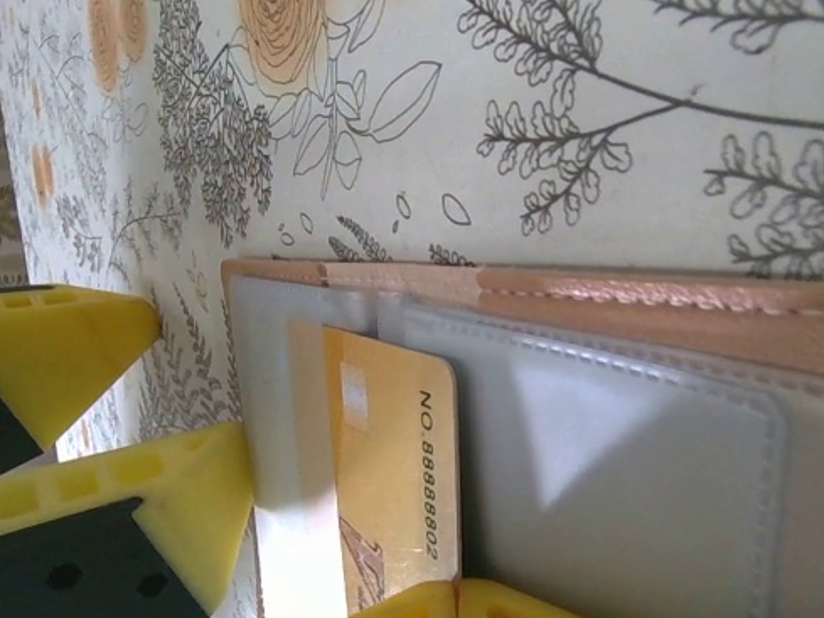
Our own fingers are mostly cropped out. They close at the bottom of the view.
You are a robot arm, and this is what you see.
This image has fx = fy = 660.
Prompt: Compared with the jaws, is the card holder @ (663, 467) on the left or the right?
Response: Right

Prompt: Ignoring left-right and up-down, how far ahead of the fingers along the gripper's axis is the credit card @ (395, 448)?
Response: 2.2cm

Prompt: Quick one: in the hand's frame, is the credit card @ (395, 448) up or down from the tool line, and how far?
Response: Up 1.4cm

Prompt: the depth at the card holder @ (663, 467)?
Response: 7.1cm

